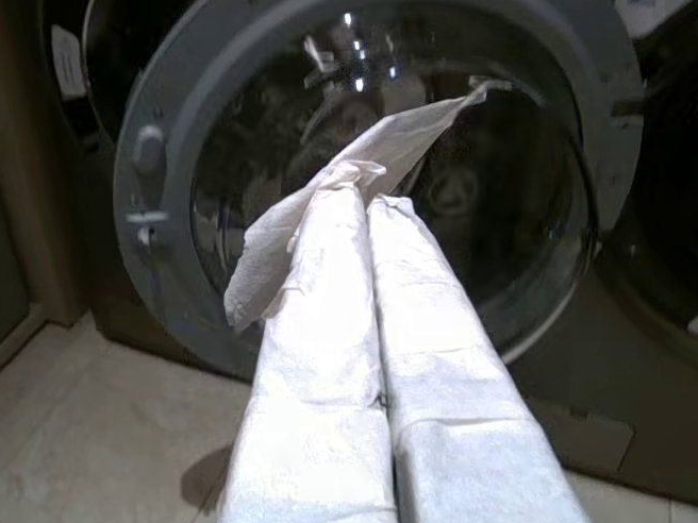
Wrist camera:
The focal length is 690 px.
Input: What's the range from the camera to the spot at (162,466)? Answer in a sentence.
Output: It's 117.7 cm away.
Input: What's the range from the camera to the spot at (48,163)? Answer in a sentence.
Output: It's 114.1 cm away.
Input: What's the range from the camera to the spot at (569,439)? Answer in a sentence.
Output: It's 113.3 cm away.
